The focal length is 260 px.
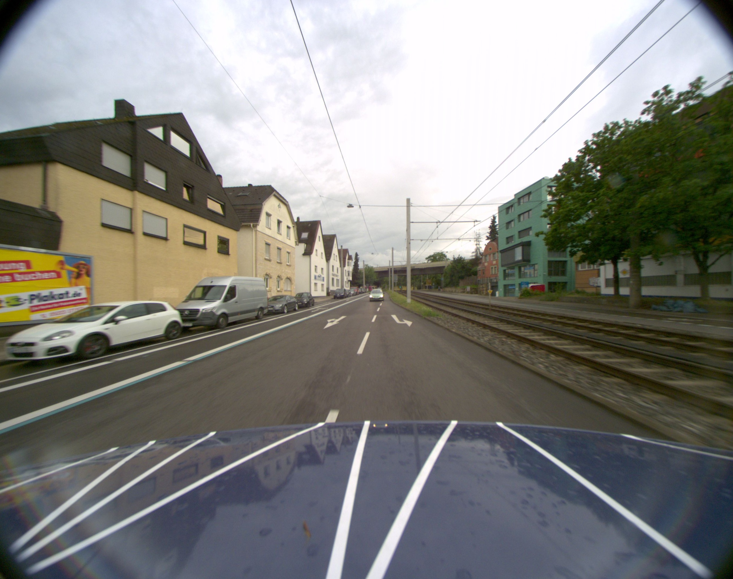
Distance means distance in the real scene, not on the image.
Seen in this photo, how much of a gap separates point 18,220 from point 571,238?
33912 mm

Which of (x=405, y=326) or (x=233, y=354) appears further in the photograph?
(x=405, y=326)

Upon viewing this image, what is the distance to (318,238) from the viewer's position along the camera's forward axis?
45.5m

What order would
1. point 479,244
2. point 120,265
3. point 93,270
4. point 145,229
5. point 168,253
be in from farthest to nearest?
point 479,244
point 168,253
point 145,229
point 120,265
point 93,270

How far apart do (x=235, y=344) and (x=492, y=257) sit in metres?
64.4

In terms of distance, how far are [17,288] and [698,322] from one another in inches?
1130

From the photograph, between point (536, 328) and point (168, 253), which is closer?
point (536, 328)

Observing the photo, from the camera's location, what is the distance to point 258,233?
25430 millimetres

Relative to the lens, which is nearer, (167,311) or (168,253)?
(167,311)

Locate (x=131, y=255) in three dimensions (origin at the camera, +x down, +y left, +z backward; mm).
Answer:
(-1910, 12195, -13301)

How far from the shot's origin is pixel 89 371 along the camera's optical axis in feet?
19.6

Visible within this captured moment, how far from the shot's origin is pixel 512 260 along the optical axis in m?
45.6

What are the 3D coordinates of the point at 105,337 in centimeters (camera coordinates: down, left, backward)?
(124, 726, -711)

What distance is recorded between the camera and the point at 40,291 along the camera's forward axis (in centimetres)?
984

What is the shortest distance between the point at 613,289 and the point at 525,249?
15531 millimetres

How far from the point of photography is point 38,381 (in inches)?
219

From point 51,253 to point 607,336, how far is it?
20499mm

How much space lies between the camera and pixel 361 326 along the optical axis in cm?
1167

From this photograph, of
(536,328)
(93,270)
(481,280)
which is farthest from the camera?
(481,280)

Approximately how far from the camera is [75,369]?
6294 mm

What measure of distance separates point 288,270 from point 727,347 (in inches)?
1276

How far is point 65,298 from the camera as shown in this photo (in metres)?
10.6

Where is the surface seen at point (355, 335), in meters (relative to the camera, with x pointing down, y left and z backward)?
(1.59, 0.47, -9.46)
